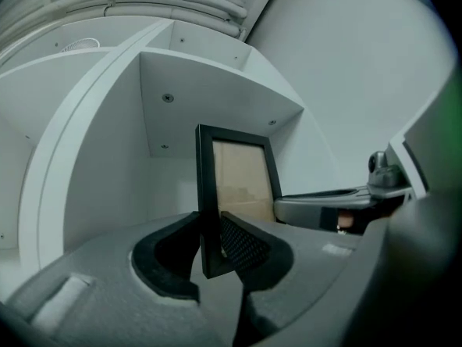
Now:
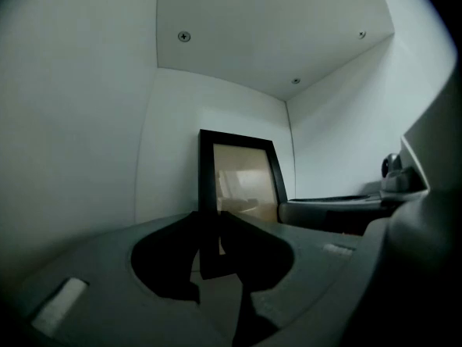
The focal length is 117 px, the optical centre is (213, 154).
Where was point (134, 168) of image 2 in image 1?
[147, 219]
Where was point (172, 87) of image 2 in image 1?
[162, 170]
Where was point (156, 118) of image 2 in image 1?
[155, 190]
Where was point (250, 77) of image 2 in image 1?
hidden
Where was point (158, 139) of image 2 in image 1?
[158, 202]
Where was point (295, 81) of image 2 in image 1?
hidden
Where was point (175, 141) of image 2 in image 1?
[167, 203]
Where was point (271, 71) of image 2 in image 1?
hidden
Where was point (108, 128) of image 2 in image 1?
[141, 209]
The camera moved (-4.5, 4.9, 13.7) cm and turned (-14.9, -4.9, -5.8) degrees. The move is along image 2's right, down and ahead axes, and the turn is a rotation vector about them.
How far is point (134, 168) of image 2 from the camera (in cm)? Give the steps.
Same point in image 1: (147, 219)
Lens distortion: too large to triangulate
Depth ≈ 11.7 cm
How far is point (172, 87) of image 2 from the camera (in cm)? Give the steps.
Same point in image 1: (162, 170)
Lens distortion: too large to triangulate
Depth ≈ 15.0 cm
